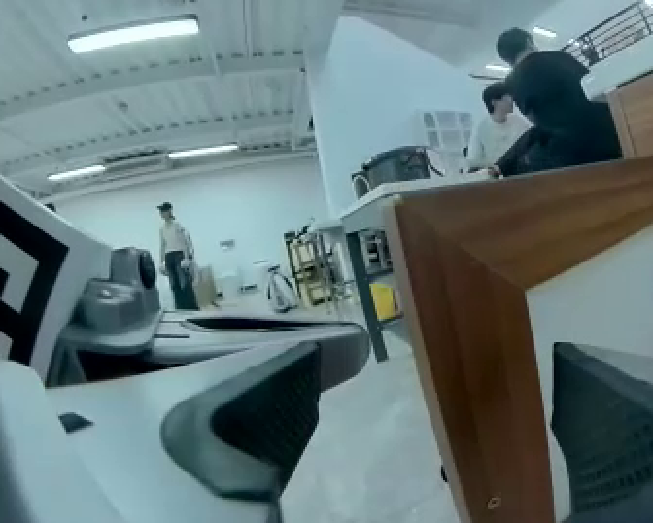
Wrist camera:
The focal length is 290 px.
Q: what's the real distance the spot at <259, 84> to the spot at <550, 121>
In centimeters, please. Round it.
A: 375cm
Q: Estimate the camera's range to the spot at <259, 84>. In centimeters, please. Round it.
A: 363cm
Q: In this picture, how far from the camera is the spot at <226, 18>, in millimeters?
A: 2316mm
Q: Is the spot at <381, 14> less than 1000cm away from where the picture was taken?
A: yes
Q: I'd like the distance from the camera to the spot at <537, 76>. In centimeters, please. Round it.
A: 85cm
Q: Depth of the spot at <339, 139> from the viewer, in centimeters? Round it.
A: 294cm
